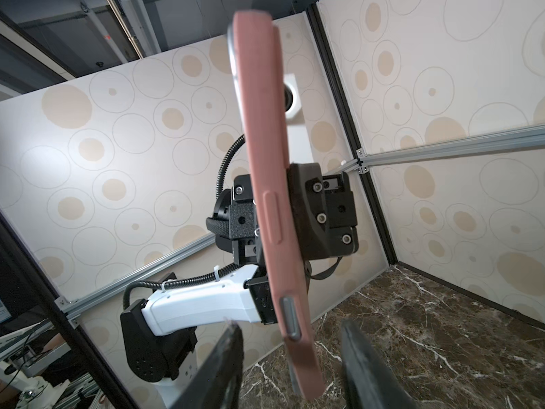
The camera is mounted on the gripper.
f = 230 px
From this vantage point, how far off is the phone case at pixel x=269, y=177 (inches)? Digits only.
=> 2.8
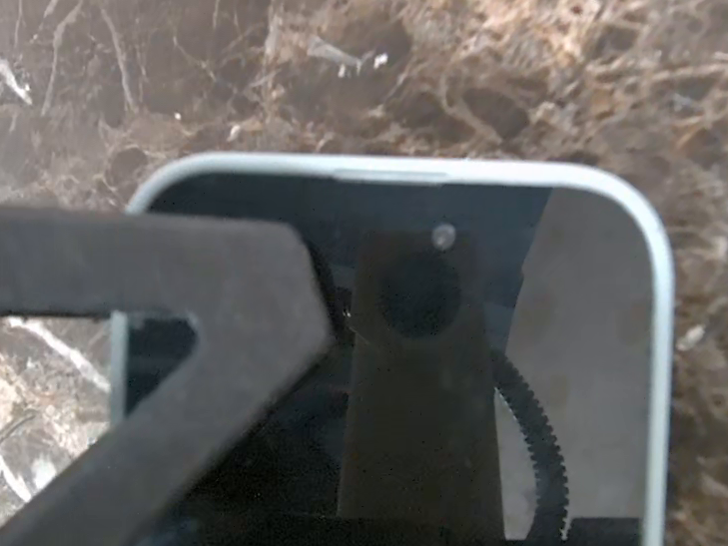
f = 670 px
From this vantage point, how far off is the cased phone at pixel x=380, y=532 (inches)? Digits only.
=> 3.4
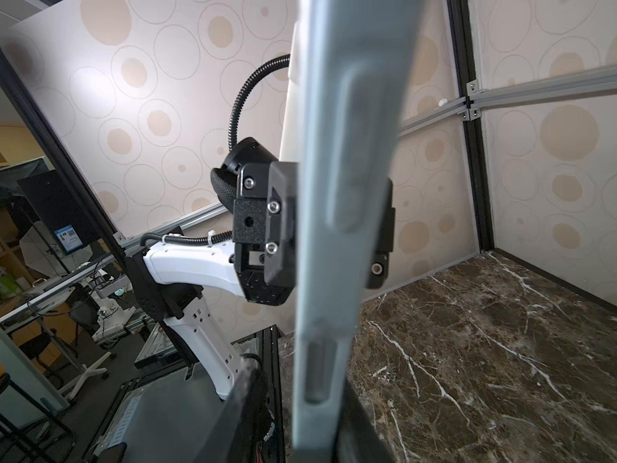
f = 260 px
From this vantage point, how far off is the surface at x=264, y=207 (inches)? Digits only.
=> 6.4
